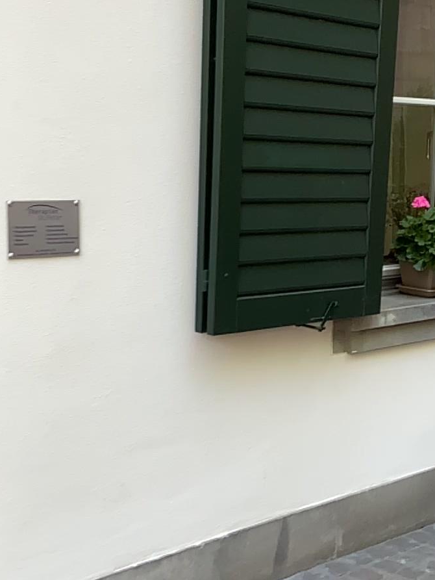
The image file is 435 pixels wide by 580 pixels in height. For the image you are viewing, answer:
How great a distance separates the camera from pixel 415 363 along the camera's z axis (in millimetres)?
3866

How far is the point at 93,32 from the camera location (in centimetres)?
278

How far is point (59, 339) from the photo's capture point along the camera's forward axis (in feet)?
9.26

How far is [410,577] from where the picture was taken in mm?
3456

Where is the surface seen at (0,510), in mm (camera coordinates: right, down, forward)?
(-560, 571, 2758)

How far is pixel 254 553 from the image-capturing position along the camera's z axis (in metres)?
3.40

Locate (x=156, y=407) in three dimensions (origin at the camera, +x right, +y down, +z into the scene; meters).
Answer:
(-0.18, 0.35, 3.08)

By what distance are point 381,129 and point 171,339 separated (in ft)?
3.31

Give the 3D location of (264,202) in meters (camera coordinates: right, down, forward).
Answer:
(0.14, -0.26, 3.13)

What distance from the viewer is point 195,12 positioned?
9.73ft

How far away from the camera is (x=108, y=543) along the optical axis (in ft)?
9.85

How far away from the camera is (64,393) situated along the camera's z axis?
2850mm

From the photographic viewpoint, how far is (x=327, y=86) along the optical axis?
3.23 m
